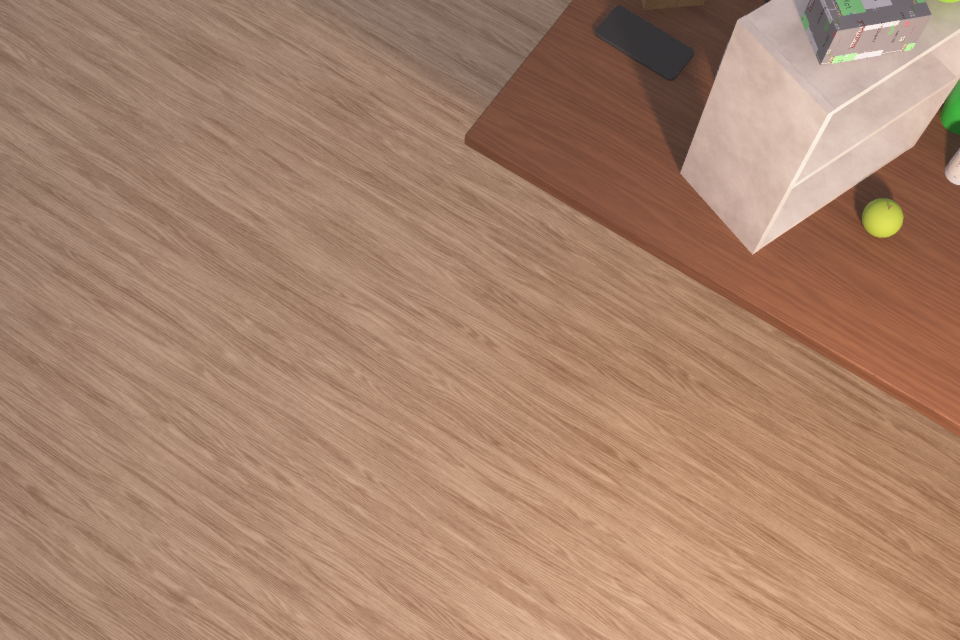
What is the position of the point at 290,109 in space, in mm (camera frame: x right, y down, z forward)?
(-434, -482, 2847)

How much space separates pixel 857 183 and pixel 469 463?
0.97 m

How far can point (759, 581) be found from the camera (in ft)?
8.03

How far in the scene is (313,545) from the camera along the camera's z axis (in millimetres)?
2433

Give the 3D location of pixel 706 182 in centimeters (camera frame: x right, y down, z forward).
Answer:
(34.7, -21.1, 190.2)

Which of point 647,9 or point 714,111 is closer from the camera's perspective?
point 714,111

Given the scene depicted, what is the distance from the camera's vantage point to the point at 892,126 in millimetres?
1997

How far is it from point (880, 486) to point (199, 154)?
5.356ft

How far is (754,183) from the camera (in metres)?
1.79

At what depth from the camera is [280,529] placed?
8.015 ft

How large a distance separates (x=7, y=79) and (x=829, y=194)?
1.90 m

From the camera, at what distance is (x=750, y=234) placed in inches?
73.82

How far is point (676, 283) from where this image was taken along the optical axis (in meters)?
2.71

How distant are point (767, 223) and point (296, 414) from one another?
112.9cm

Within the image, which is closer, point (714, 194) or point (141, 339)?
point (714, 194)

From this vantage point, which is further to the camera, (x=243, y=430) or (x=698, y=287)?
(x=698, y=287)

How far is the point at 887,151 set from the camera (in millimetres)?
1977

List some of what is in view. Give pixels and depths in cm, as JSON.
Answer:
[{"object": "box", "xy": [863, 27], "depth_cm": 152.7}]
